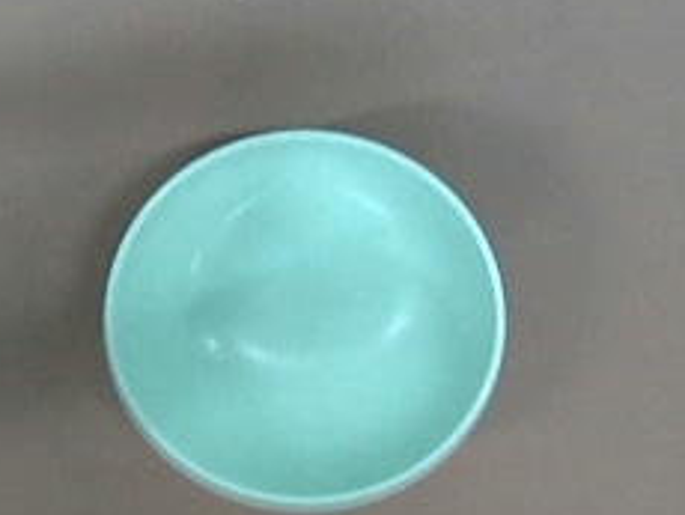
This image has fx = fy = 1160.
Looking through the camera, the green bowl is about 0.415 m away.
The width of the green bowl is 0.135 m.
